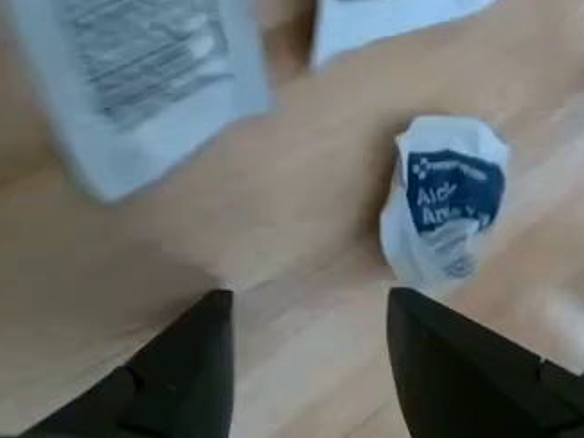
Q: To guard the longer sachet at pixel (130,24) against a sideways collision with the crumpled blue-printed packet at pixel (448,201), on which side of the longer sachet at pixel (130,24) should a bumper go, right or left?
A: right
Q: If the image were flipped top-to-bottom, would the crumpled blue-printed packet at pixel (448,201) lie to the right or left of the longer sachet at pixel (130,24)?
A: right
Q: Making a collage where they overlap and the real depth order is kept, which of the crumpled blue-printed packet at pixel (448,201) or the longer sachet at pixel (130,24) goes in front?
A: the longer sachet
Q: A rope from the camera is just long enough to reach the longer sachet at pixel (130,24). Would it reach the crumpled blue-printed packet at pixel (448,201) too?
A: no
